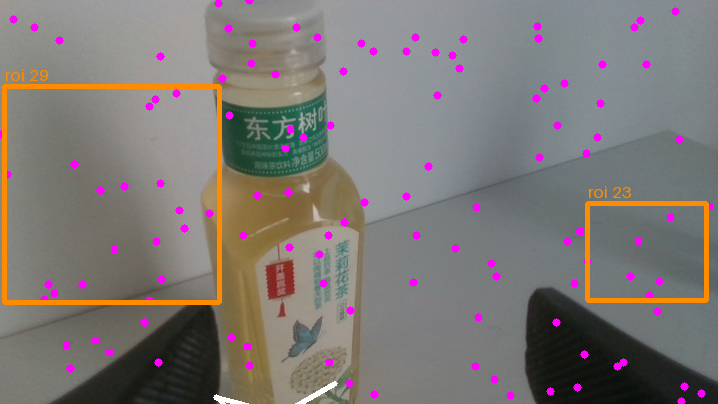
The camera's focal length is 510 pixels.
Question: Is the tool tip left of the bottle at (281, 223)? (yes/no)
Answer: No.

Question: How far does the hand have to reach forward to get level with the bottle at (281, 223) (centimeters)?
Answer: 6.7 cm.

